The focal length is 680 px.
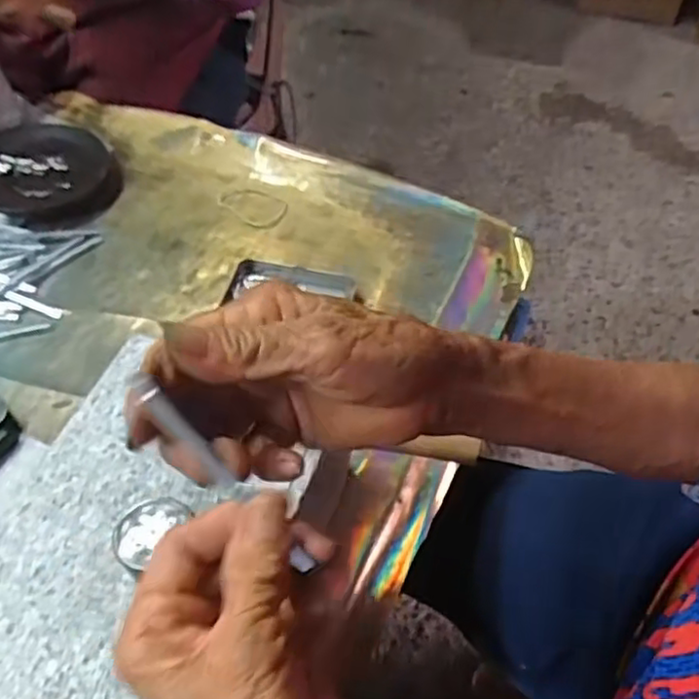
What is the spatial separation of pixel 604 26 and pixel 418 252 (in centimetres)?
177.8

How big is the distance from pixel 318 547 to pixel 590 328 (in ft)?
3.64

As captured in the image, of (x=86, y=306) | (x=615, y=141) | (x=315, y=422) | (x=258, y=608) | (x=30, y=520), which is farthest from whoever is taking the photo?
(x=615, y=141)

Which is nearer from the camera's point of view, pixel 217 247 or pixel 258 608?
pixel 258 608

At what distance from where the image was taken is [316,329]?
0.814ft

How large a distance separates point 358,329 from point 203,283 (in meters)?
0.34

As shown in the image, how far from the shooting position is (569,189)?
1.48 m

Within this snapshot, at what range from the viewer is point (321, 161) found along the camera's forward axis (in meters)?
0.64

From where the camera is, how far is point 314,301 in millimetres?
262

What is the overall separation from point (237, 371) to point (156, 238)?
15.73 inches

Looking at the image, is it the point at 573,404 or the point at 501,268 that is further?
the point at 501,268

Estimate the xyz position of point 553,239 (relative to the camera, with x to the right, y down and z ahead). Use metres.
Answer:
(0.416, -0.215, 1.385)

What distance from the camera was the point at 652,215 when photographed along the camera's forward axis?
1.39 meters

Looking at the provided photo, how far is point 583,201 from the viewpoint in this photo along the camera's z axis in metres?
1.46

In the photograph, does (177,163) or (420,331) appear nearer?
(420,331)

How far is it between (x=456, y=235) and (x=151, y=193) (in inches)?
11.05

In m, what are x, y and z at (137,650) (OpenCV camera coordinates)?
(-0.067, 0.096, 0.209)

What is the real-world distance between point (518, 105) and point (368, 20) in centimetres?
77.2

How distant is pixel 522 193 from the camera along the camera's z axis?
4.803 feet

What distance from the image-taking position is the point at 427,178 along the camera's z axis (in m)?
1.55

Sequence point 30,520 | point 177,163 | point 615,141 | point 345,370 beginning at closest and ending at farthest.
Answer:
point 345,370, point 30,520, point 177,163, point 615,141

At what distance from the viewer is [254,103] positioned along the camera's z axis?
1.05 m

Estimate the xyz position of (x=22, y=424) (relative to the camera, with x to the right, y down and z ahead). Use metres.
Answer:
(-0.224, 0.056, 0.487)
